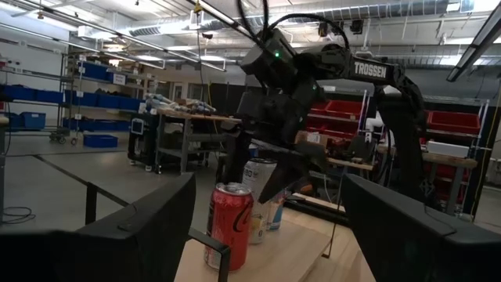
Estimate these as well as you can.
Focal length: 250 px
Check the wrist cam and decide if the hand goes up or down to aim at the red can near x=229, y=225. Answer in a sentence.
Answer: As shown by the wrist cam, the gripper reaches the red can near x=229, y=225 in aim by moving down.
Where is the red can near x=229, y=225 left-right relative to the gripper fingers, and how far? Answer in a sentence.
Answer: Centering the tool tip on the red can near x=229, y=225 calls for a sideways translation of 0.042 meters to the left.
